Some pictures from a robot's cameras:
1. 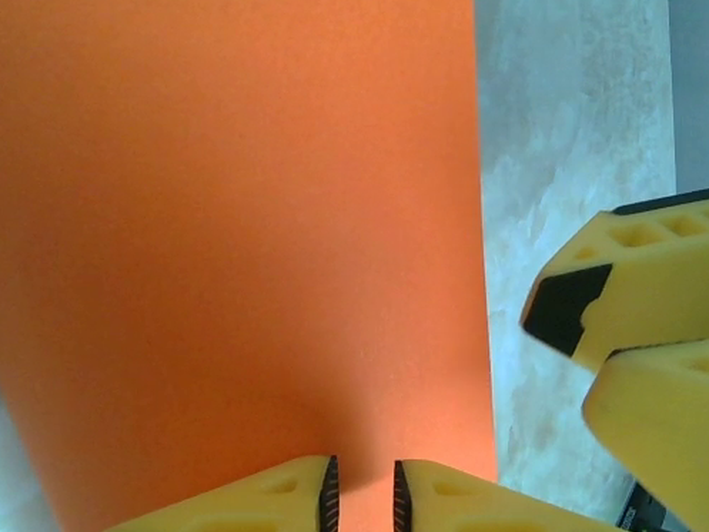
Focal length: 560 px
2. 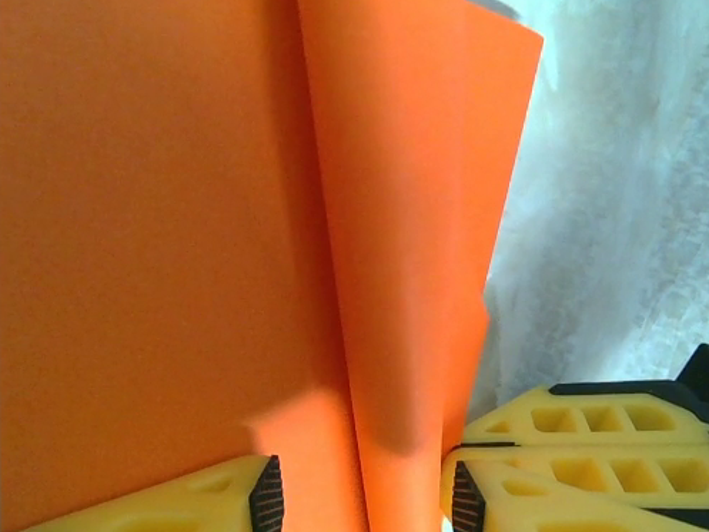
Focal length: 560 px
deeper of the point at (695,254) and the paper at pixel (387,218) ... The point at (695,254)
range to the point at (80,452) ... 7.1 cm
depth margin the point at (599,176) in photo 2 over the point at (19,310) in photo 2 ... 11.4 cm
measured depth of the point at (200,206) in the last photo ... 7.4 cm
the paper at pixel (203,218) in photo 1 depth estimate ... 7.9 cm
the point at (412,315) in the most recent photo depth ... 9.0 cm
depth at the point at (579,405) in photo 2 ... 14.4 cm
